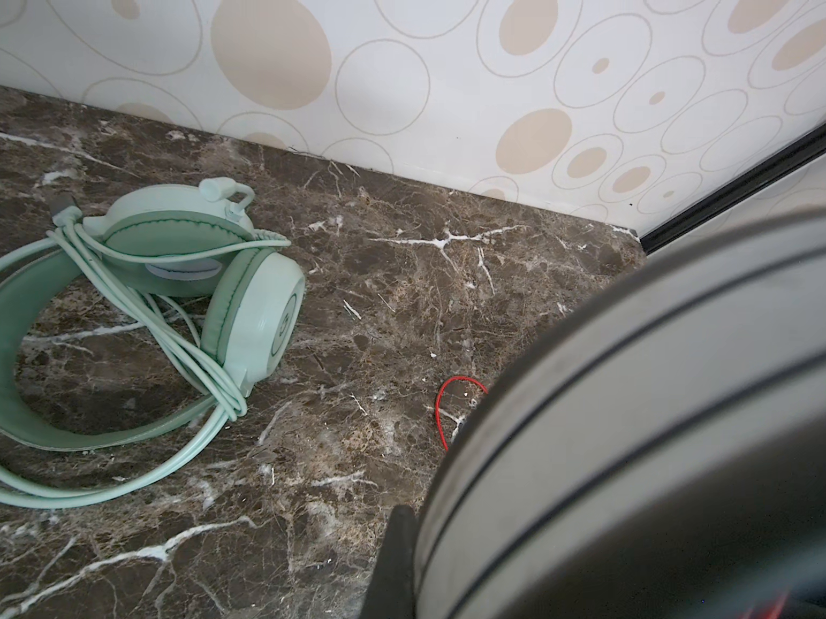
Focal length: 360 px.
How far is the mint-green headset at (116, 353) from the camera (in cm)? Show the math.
Actual span ~ 17.5 cm
Endpoints: (23, 247), (202, 449)
Apparent span = sqrt((202 - 23)**2 + (449 - 247)**2) = 270 px
Depth = focal length * actual span / apparent span = 360 * 17.5 / 270 = 23.3 cm
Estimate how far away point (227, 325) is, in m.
0.24
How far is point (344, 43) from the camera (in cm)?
34.3
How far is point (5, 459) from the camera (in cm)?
23.6
